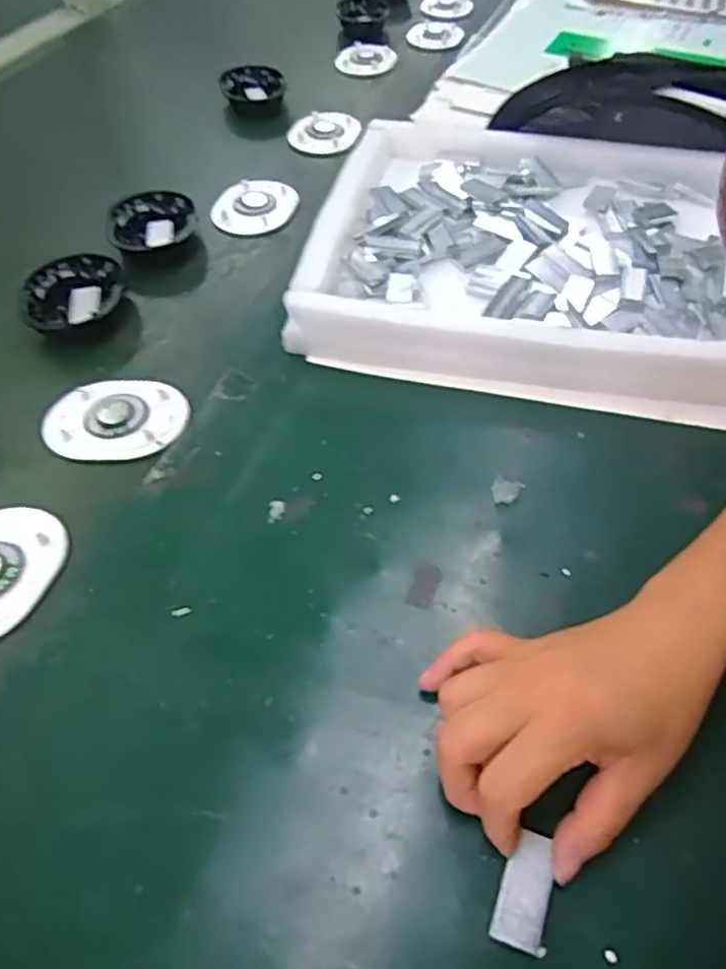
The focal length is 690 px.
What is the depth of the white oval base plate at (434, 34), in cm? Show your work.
Endpoints: (406, 34), (463, 40)
Physical size ~ 7.9 cm
Size in pixels = sqrt((463 - 406)**2 + (40 - 34)**2) = 57 px
Depth = focal length * physical size / size in pixels = 690 * 7.9 / 57 = 95.6 cm
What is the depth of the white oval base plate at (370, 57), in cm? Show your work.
Endpoints: (335, 57), (397, 63)
Physical size ~ 7.8 cm
Size in pixels = sqrt((397 - 335)**2 + (63 - 57)**2) = 62 px
Depth = focal length * physical size / size in pixels = 690 * 7.8 / 62 = 86.8 cm
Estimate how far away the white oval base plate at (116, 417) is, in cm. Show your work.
Endpoints: (41, 420), (189, 420)
Physical size ~ 10.1 cm
Size in pixels = 189 - 41 = 148 px
Depth = focal length * physical size / size in pixels = 690 * 10.1 / 148 = 47.1 cm
